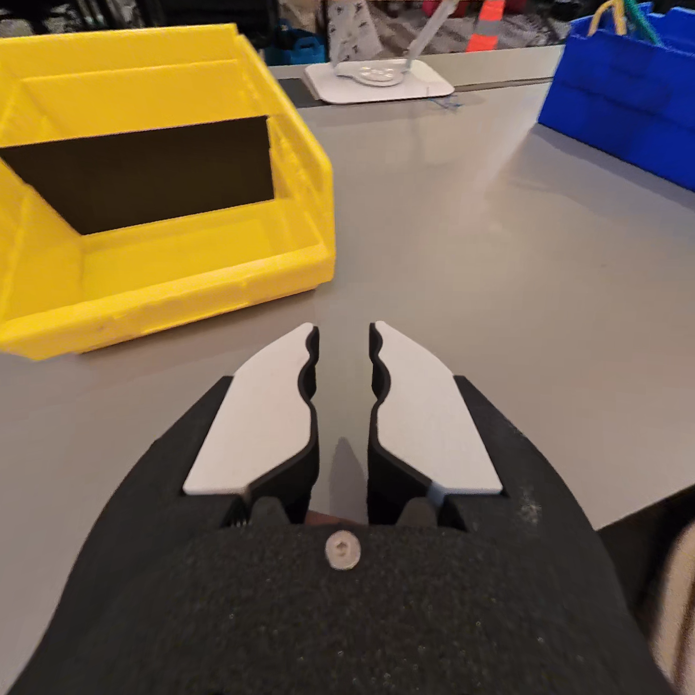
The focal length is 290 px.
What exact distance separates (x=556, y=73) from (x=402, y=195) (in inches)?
12.04

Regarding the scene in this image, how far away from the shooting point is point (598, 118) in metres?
0.39

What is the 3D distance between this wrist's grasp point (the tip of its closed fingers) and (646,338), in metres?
0.26

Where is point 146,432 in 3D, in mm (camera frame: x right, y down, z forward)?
(-129, 54, 186)

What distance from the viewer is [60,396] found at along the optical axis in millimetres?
196

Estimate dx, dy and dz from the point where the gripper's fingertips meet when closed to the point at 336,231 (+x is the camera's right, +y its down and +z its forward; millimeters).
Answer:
(-10, -108, 152)

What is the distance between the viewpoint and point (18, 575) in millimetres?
148

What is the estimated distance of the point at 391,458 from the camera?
6.8cm

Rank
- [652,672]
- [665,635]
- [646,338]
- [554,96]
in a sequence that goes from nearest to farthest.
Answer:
[652,672]
[665,635]
[646,338]
[554,96]

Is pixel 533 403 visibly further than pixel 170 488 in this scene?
Yes

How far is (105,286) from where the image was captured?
0.797 ft

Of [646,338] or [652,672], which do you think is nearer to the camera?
[652,672]

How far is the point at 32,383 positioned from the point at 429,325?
11.37 inches

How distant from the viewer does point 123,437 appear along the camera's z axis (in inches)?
7.25

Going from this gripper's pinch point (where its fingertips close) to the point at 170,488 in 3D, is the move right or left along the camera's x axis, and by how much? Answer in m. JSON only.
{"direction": "left", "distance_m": 0.036}

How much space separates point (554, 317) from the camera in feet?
0.81

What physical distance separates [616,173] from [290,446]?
1.724 feet

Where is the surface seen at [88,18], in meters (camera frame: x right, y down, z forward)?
(-1.941, -2.462, 2.183)

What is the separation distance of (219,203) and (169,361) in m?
0.17

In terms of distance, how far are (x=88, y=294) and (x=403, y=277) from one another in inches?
10.43

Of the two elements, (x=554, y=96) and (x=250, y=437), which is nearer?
(x=250, y=437)

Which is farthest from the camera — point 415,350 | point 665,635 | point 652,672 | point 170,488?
point 665,635

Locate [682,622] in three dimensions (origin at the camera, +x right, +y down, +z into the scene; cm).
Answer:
(19.7, 16.2, 17.1)

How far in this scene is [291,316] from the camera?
0.779ft

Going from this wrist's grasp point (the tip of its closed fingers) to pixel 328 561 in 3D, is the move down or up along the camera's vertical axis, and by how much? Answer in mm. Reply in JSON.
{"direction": "down", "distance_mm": 45}

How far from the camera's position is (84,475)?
17.2 centimetres

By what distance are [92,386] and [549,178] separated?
51.2 cm
